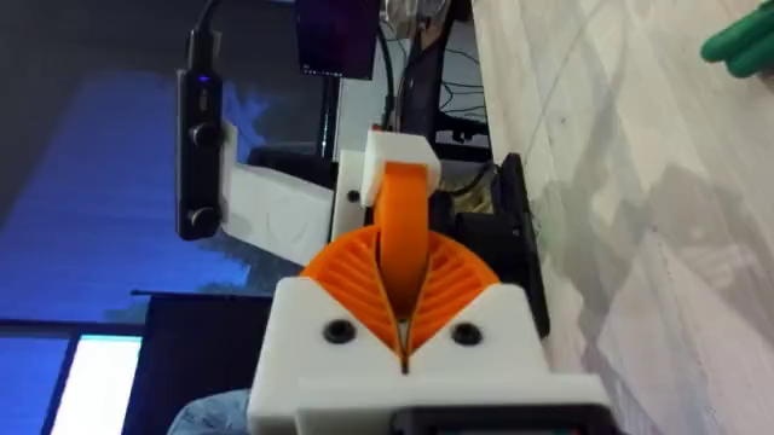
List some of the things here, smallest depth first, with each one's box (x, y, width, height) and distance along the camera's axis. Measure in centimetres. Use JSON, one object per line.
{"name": "green glove", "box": [701, 0, 73, 79], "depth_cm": 19.8}
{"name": "computer monitor", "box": [295, 0, 85, 80], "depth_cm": 187.0}
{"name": "computer monitor", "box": [51, 335, 90, 100], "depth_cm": 211.8}

